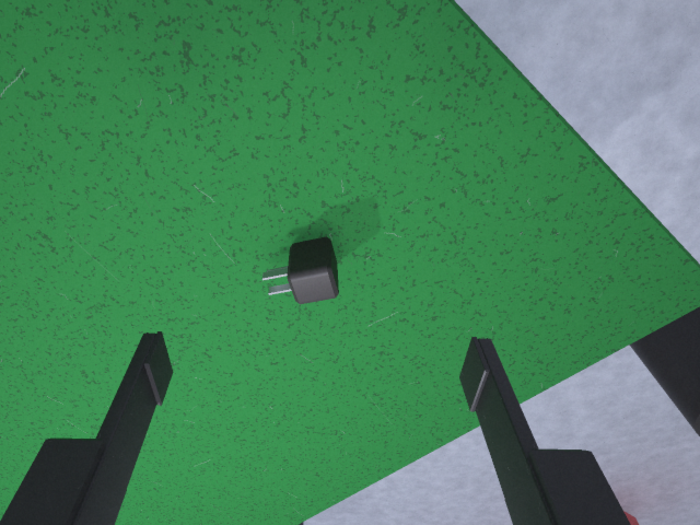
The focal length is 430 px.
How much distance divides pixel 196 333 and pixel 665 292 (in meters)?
0.346

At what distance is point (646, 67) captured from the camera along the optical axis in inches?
45.99

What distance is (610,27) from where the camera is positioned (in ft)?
3.629

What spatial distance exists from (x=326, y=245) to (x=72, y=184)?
16.2cm

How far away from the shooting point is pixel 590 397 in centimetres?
198.6

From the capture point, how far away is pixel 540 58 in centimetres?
113.4

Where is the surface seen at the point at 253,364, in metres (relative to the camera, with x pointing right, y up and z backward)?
(-0.083, -0.087, -0.360)

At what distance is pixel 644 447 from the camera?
7.359 feet

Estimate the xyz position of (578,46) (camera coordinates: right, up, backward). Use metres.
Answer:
(0.550, 0.527, -1.125)

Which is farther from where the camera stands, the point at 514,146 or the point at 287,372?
the point at 287,372

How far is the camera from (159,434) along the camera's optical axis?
41.6 centimetres

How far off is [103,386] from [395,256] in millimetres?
285

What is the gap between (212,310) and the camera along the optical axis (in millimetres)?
321

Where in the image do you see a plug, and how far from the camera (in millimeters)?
[308, 271], 258 millimeters

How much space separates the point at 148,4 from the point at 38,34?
60mm

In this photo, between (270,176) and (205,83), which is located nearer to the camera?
(205,83)

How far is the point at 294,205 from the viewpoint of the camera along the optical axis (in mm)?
272

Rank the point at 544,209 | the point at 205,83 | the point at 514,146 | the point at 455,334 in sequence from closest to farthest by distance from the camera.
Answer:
1. the point at 205,83
2. the point at 514,146
3. the point at 544,209
4. the point at 455,334
